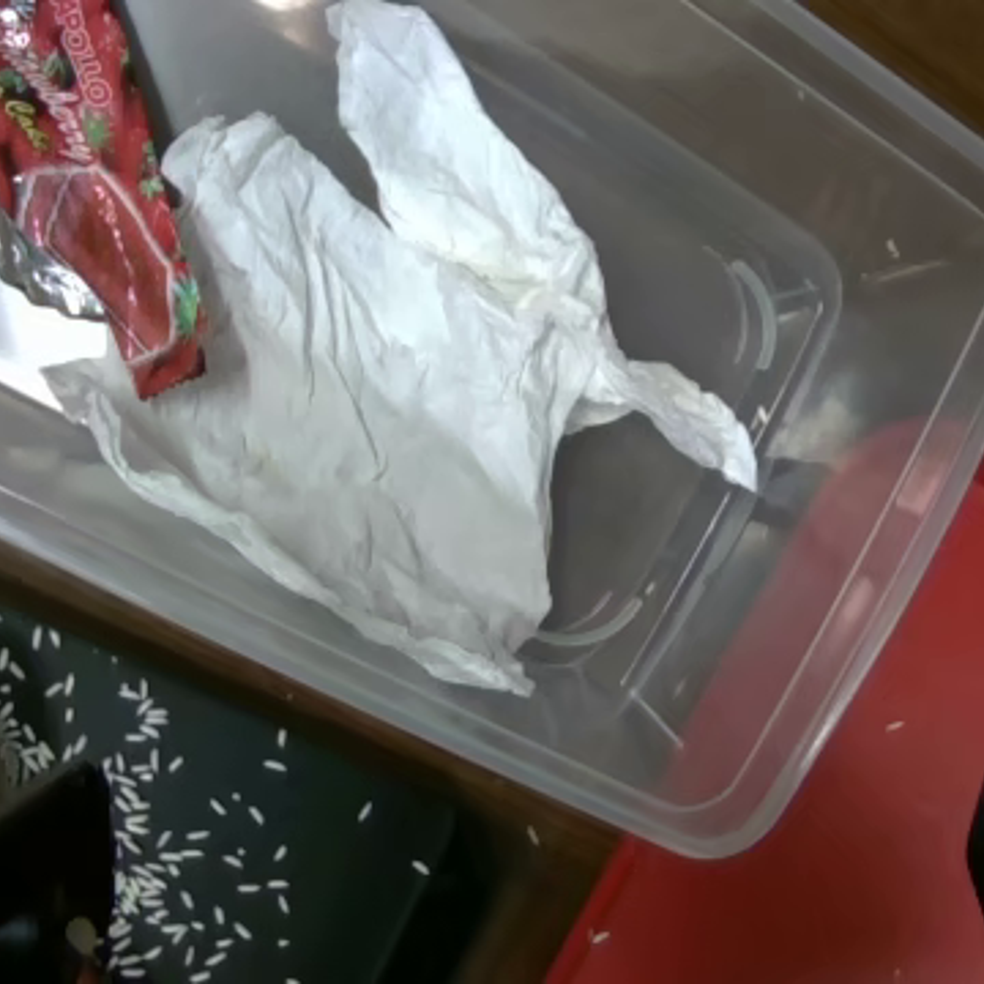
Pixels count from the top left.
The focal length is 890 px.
The approach depth from the fingertips to the white napkin at [416, 356] is about 19.0 cm.
The end effector points straight at the red wrapper at [28, 56] after shifting 14.9 cm left and 7.4 cm up.
Projected onto the approach axis, the distance from the fingertips to the red wrapper at [28, 56] comes to 21.1 cm.
The lateral offset of the white napkin at [416, 356] from the gripper fingertips is 4.0 cm left.
